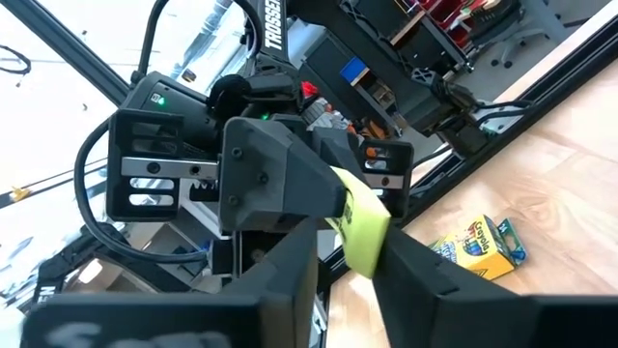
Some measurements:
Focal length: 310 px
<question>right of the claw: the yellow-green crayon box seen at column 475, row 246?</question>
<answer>yes</answer>
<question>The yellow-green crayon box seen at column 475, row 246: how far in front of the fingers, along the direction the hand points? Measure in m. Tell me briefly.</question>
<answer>Approximately 0.189 metres.</answer>
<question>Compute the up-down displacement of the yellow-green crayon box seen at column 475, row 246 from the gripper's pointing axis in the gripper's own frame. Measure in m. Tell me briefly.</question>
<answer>Around 0.132 metres down, I think.</answer>
